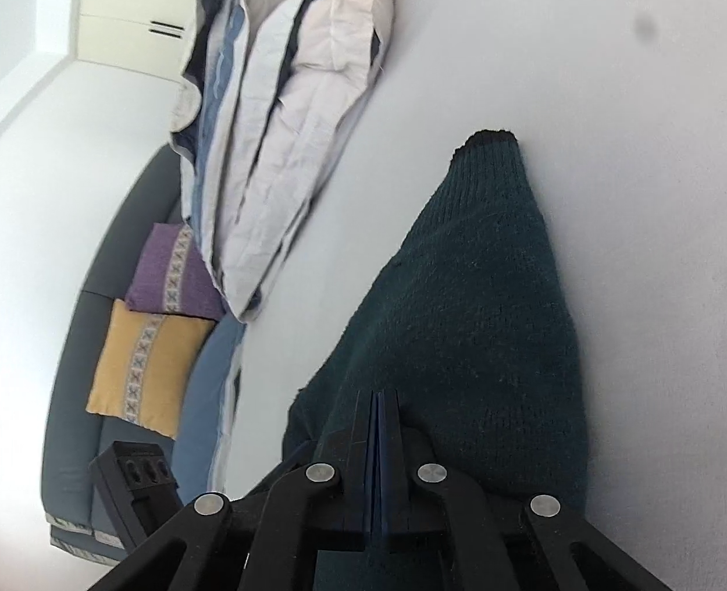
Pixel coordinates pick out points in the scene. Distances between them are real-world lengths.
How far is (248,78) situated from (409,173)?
31.1 centimetres

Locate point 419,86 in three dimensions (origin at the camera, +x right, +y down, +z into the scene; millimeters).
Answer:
(49, -192, 287)

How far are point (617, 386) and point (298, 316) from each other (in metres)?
0.370

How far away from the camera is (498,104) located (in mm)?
170

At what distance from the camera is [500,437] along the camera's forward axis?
0.287 feet

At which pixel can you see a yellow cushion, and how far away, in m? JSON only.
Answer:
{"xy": [145, 367], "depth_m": 0.985}

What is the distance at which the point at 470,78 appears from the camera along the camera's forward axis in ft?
0.679

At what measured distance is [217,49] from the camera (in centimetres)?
40.3

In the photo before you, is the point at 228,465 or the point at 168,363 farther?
the point at 168,363

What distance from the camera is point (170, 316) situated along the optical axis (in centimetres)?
110.0

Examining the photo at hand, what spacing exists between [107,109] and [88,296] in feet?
4.333

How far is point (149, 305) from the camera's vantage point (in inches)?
43.19

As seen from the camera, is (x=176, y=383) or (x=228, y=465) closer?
(x=228, y=465)

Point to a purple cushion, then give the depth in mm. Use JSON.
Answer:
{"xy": [174, 274], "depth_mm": 1111}

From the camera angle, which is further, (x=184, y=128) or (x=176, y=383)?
(x=176, y=383)

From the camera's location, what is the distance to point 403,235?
0.759 feet

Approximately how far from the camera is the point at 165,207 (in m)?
1.342

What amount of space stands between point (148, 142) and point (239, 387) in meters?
1.717

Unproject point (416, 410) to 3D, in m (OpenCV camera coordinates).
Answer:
(0.016, 0.036, 0.108)
